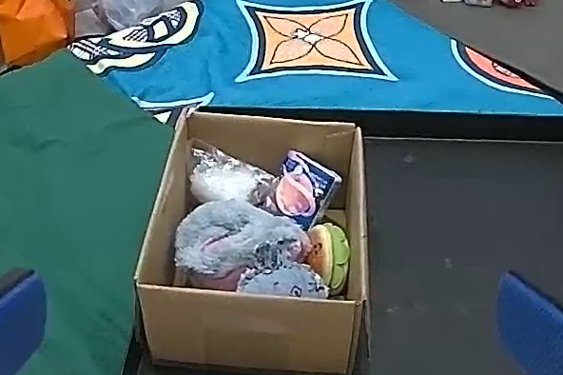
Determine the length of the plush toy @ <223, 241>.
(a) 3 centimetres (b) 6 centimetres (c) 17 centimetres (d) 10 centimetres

d

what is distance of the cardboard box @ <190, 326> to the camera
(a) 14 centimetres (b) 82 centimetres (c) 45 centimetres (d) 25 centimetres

c

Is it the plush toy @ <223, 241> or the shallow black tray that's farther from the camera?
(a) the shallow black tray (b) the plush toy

a

